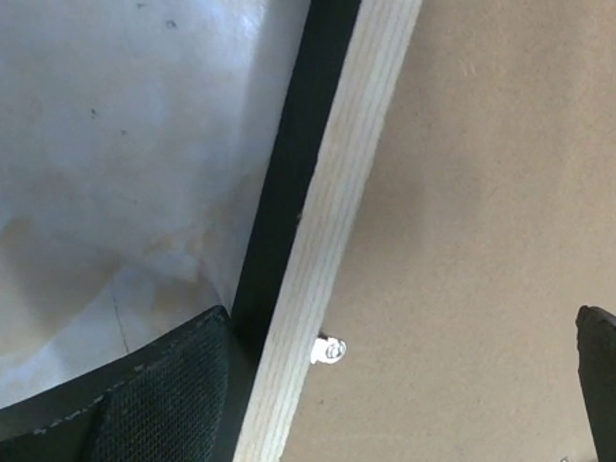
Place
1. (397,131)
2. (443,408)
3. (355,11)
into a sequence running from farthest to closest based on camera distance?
(443,408) → (397,131) → (355,11)

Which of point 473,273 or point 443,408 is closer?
point 473,273

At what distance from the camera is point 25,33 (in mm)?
114

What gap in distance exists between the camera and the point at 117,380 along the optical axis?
3.98 inches

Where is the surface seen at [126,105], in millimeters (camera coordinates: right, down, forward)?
(-36, -25, 127)

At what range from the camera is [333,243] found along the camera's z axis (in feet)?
0.48

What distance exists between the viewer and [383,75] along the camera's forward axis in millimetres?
133

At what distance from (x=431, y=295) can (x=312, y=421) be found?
54 millimetres

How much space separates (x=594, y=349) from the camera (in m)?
0.12

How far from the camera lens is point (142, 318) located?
15.0cm

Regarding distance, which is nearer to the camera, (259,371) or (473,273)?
(259,371)

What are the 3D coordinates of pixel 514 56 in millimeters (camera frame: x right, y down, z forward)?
(57, -49, 158)

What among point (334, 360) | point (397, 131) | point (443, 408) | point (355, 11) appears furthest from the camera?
point (443, 408)

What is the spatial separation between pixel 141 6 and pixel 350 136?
4.9 centimetres

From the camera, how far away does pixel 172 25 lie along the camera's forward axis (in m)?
0.12

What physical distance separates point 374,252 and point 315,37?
0.06m

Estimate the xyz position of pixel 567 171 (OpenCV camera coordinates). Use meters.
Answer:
(0.088, -0.021, 0.189)

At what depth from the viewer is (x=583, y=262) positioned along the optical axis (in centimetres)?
21.8

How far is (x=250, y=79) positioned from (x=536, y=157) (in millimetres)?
96

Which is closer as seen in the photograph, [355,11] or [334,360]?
[355,11]

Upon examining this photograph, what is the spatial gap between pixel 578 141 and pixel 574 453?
0.19m

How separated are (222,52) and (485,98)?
2.89 inches

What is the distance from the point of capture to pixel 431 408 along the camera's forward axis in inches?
8.36
